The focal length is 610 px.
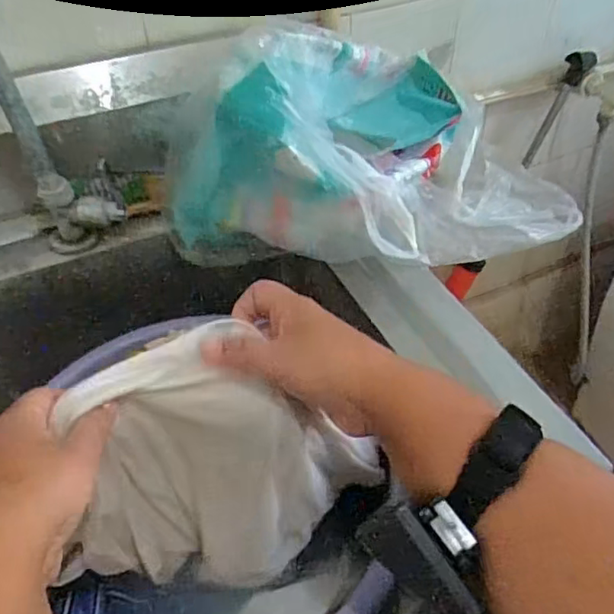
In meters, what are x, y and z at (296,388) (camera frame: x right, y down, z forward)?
(-0.006, 0.049, 0.366)

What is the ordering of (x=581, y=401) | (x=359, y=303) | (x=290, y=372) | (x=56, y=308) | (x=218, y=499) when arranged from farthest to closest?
1. (x=581, y=401)
2. (x=56, y=308)
3. (x=359, y=303)
4. (x=218, y=499)
5. (x=290, y=372)

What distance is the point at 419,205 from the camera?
53.9 cm

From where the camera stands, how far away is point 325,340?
355 mm

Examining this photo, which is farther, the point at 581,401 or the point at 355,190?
the point at 581,401

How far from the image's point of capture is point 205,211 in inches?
21.66

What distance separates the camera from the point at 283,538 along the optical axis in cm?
45.1

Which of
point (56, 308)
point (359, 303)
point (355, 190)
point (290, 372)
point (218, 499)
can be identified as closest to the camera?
point (290, 372)

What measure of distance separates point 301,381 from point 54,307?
32.6cm

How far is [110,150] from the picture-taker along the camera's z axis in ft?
1.903

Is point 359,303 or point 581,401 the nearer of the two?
point 359,303

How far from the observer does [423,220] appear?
54.3cm

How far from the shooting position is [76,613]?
1.425 ft

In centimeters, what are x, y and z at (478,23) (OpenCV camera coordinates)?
(20.7, -34.3, 74.0)

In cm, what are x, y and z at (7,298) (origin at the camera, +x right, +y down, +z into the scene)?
(-27.2, -0.8, 55.3)

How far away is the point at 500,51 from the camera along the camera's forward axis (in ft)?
2.571

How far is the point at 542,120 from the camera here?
2.840 ft

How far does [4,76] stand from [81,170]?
126mm

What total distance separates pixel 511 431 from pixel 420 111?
12.64 inches

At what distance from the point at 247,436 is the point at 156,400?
0.063 meters

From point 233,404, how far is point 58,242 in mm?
281

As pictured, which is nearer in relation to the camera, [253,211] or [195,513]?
[195,513]

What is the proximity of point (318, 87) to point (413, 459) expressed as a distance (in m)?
0.329
